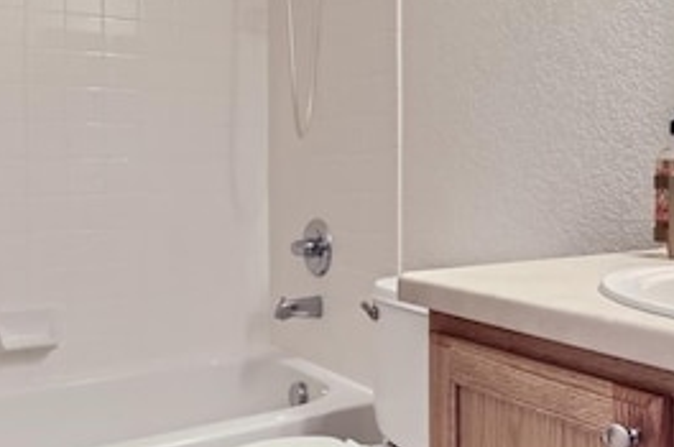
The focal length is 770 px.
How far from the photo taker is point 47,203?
2093mm

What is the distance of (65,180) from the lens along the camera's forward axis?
2.11 metres

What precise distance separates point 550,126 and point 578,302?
2.24 ft

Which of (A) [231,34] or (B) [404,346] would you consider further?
(A) [231,34]

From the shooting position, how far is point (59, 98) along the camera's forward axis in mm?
2087

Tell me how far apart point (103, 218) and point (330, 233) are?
0.63 metres

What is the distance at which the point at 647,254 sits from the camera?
45.8 inches

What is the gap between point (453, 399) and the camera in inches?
35.1

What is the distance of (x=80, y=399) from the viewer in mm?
2111

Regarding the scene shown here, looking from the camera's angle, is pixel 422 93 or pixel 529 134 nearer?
pixel 529 134

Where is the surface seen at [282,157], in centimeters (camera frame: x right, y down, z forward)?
(-16, -21, 235)

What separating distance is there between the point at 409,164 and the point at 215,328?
0.91 m

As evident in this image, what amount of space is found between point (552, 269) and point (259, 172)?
4.95 ft

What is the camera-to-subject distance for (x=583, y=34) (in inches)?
51.0

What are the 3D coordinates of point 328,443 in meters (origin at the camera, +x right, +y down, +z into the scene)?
(-0.01, 0.40, 1.47)

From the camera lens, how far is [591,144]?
1.30 m

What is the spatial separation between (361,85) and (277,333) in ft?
2.84

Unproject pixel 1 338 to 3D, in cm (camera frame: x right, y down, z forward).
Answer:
(-83, 28, 203)

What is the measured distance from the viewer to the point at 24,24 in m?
2.02

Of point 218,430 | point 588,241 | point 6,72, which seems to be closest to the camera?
point 588,241

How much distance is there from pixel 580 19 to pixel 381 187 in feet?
2.36

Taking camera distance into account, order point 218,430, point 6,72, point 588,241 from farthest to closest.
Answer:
point 6,72
point 218,430
point 588,241

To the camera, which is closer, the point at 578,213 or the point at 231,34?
the point at 578,213
